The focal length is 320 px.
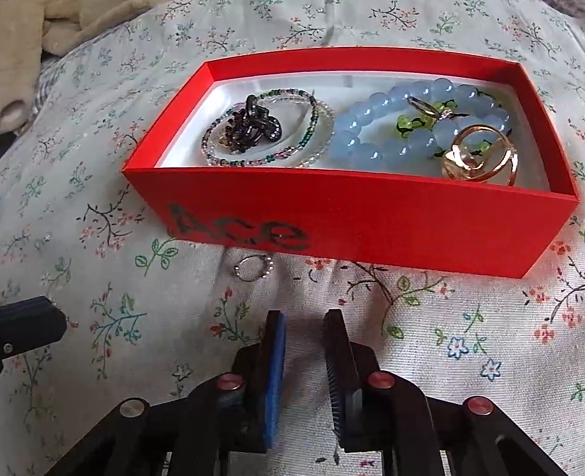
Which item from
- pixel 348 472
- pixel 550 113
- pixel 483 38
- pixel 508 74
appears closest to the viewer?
pixel 348 472

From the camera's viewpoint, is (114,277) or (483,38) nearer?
(114,277)

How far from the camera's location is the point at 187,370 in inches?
5.27

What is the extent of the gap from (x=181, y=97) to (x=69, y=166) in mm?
183

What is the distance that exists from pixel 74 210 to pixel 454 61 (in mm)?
263

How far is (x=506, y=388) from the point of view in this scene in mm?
94

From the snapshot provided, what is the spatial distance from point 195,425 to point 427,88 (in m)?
0.157

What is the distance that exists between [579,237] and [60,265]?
1.037 ft

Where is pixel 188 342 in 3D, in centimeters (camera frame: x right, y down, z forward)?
(-4.9, 4.9, 14.1)

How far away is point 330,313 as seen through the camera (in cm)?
11.6

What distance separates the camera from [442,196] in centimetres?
9.0

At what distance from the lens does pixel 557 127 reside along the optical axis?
0.508ft

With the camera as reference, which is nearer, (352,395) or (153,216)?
(352,395)

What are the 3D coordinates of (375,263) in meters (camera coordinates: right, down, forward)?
(0.036, 0.011, 0.135)

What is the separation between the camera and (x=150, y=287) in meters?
0.161

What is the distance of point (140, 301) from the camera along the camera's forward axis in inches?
6.19

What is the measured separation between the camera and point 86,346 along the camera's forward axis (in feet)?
0.487

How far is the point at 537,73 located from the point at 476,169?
207mm

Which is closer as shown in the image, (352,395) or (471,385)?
(352,395)

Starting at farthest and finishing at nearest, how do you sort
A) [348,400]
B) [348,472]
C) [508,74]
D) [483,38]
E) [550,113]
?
[483,38] → [550,113] → [508,74] → [348,472] → [348,400]

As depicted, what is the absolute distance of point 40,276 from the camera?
18.2 cm

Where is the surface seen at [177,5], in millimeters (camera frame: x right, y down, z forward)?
(-171, -337, 358)

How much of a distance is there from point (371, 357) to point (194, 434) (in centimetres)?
5.5
